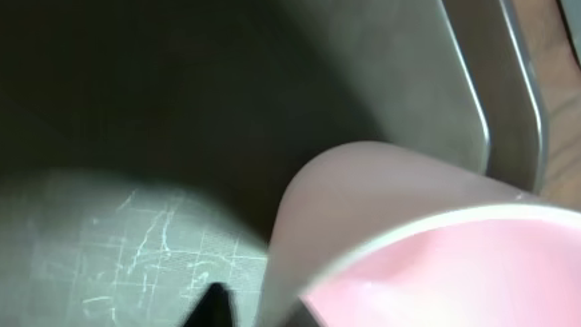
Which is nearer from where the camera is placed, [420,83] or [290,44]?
[290,44]

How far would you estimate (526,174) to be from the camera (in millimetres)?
187

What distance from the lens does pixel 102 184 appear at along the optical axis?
4.92 inches

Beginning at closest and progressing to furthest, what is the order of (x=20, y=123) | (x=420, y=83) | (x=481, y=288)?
(x=20, y=123)
(x=481, y=288)
(x=420, y=83)

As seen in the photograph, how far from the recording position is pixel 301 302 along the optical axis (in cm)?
8.1

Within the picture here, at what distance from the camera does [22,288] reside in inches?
4.84

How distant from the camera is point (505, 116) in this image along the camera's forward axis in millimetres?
179

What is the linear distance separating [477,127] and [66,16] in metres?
0.15

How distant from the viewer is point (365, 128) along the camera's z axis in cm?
15.7

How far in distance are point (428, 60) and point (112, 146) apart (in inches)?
4.43

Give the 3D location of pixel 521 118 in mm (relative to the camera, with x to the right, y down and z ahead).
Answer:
(89, -18, 177)

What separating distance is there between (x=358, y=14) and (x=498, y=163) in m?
0.09

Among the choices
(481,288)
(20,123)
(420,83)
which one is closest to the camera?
(20,123)

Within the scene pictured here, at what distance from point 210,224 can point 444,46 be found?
0.344 feet

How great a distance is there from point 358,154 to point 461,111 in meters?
0.05

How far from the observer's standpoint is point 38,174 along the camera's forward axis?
117 millimetres

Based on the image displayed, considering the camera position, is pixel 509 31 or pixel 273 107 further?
pixel 509 31

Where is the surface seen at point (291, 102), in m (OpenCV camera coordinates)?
(0.000, -0.020, 0.143)

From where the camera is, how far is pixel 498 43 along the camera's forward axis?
0.542 feet

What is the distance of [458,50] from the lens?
0.17 m

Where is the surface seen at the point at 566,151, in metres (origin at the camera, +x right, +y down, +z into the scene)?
(0.122, -0.006, 0.204)

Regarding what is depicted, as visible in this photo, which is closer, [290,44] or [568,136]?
[290,44]

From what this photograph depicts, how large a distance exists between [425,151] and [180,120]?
94 mm
